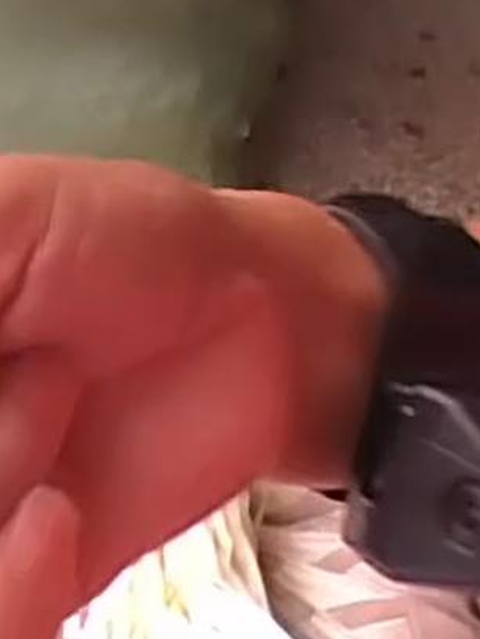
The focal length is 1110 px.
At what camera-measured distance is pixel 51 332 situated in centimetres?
16.9

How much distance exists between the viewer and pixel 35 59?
3.605 ft

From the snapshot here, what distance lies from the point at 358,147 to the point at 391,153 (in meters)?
0.043

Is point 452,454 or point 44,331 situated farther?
point 452,454

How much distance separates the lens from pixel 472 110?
4.757 ft

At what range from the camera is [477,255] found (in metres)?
0.243

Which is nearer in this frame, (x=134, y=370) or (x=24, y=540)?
(x=24, y=540)

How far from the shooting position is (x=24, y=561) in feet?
0.505

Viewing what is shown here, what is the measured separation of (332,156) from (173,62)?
0.931ft

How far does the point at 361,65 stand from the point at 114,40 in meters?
0.491

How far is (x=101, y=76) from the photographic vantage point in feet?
3.689

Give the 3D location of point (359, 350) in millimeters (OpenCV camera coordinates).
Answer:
(23, 6, 223)

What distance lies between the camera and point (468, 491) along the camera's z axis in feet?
0.632

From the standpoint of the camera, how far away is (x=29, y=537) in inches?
6.14

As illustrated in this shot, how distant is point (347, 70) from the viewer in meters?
1.493

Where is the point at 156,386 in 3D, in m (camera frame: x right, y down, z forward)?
(-0.014, 0.011, 0.187)

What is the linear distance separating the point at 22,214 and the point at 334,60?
137.5 cm

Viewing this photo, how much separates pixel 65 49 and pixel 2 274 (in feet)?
3.236

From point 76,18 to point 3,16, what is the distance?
7.3 cm

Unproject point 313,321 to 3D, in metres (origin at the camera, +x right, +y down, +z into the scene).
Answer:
(0.014, 0.000, 0.217)

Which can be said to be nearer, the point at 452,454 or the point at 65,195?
the point at 65,195
